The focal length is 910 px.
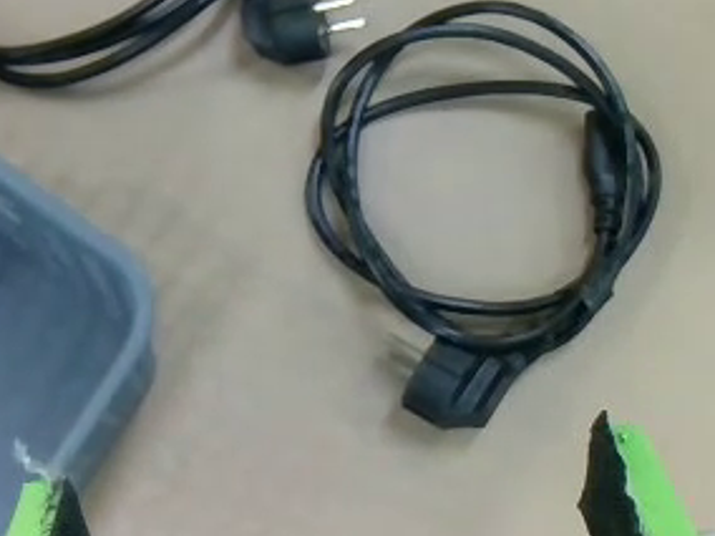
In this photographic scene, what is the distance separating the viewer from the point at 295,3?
39.7 centimetres

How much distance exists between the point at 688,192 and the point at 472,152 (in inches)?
4.38

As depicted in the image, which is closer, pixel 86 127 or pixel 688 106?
pixel 86 127

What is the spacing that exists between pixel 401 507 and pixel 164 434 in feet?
0.35

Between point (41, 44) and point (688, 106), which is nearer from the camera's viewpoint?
point (41, 44)

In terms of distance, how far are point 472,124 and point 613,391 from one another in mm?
140

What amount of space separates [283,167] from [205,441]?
0.13 metres

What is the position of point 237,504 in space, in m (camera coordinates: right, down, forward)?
(-0.051, 0.101, 0.378)

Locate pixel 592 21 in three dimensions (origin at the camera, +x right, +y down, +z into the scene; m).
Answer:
(0.120, -0.125, 0.444)

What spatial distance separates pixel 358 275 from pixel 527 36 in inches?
5.29

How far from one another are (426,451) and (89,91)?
225mm

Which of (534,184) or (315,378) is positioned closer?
(315,378)

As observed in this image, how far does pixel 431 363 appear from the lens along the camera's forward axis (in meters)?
0.37

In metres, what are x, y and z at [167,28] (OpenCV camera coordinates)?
(-0.088, -0.110, 0.405)

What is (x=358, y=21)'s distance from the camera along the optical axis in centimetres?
41.8

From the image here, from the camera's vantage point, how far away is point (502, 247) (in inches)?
16.30

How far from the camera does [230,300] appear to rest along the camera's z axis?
1.299 ft

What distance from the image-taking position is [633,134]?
405 millimetres

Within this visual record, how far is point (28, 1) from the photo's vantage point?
1.361ft

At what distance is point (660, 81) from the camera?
44.1cm

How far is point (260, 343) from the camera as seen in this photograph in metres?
0.39
